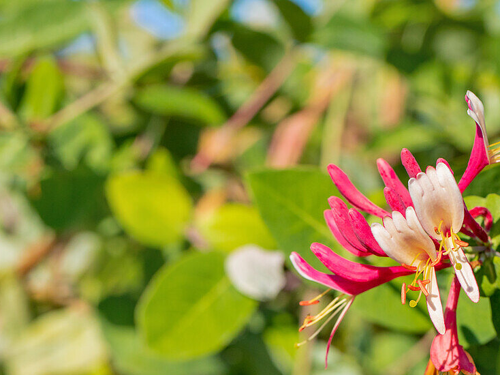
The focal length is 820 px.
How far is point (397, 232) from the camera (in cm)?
19.9
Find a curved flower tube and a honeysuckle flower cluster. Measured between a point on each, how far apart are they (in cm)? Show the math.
Curved flower tube: pixel (448, 351), depth: about 21.0 cm
Honeysuckle flower cluster: pixel (411, 243), depth: about 20.2 cm
Difference in the image plane: about 3.0 cm
Depth difference = 21.0 - 20.2 = 0.8 cm
Straight-line distance = sqrt(difference in the image plane^2 + depth difference^2) = sqrt(3.0^2 + 0.8^2) = 3.1 cm
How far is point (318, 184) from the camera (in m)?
0.28
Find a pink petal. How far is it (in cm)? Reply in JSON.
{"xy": [355, 267], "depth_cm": 21.0}
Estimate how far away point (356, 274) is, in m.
0.21
